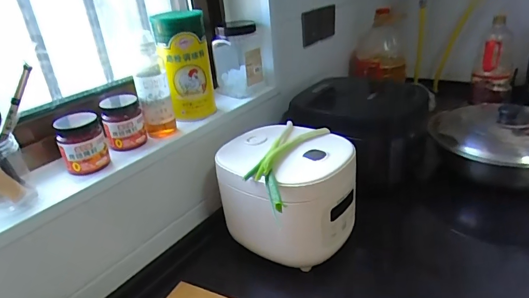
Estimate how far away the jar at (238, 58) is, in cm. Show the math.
Opposite edges: (234, 20), (242, 98)
True size ≈ 19.2 cm
Size in the image = √((242 - 234)² + (98 - 20)²) = 78 px
Focal length ≈ 380 px
Distance = focal length · true size / size in the image = 380 · 19.2 / 78 = 93.5 cm
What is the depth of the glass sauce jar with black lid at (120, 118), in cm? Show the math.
Opposite edges: (115, 94), (130, 150)
True size ≈ 10.4 cm
Size in the image = √((130 - 115)² + (150 - 94)²) = 58 px
Distance = focal length · true size / size in the image = 380 · 10.4 / 58 = 68.1 cm
